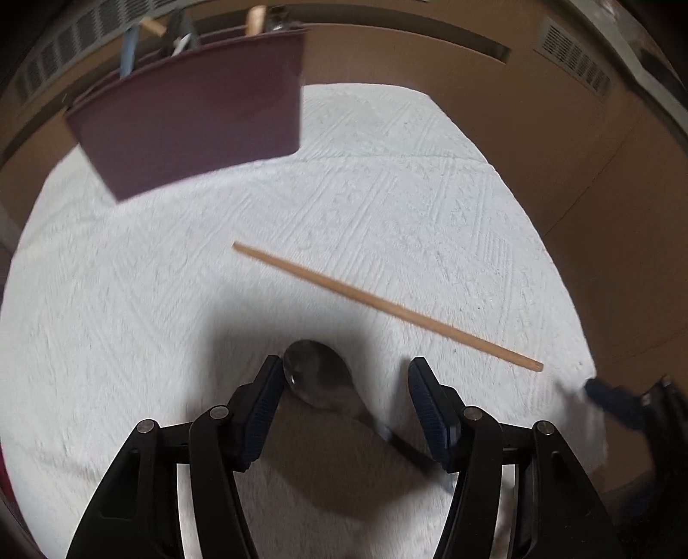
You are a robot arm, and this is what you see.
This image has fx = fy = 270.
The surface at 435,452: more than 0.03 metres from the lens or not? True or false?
true

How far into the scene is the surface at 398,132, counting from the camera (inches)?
8.6 inches

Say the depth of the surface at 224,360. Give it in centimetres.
12.2 centimetres

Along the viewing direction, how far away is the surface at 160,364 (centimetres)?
11.5 centimetres

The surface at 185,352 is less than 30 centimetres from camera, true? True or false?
true

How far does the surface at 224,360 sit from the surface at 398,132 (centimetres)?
24.0 centimetres

